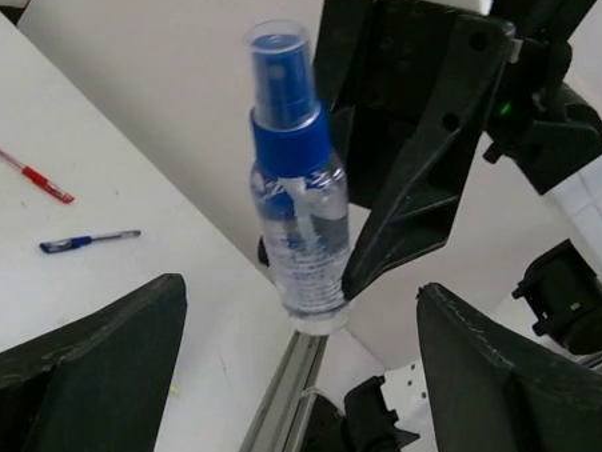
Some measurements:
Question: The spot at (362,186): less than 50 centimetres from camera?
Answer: yes

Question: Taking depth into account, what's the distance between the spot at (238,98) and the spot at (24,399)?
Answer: around 80.0 centimetres

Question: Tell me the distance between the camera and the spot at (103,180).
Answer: around 73.3 centimetres

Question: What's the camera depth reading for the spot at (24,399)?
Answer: around 6.8 centimetres

